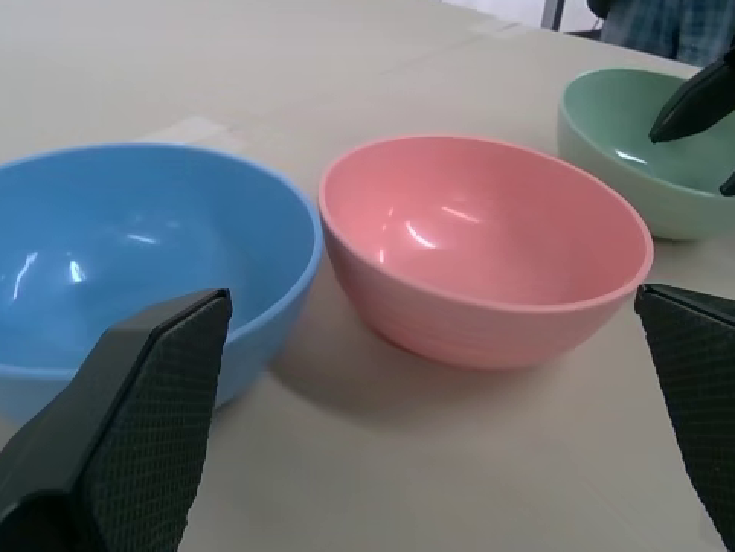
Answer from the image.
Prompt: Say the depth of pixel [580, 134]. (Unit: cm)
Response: Somewhere near 31.2 centimeters.

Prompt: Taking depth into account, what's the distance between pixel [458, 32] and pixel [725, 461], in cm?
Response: Close to 69.2 centimeters.

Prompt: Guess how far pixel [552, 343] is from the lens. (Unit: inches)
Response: Depth: 8.1 inches.

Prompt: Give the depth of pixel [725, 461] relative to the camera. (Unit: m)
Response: The camera is 0.078 meters from pixel [725, 461].

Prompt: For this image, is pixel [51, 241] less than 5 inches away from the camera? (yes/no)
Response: no

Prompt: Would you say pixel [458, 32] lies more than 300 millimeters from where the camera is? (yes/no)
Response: yes

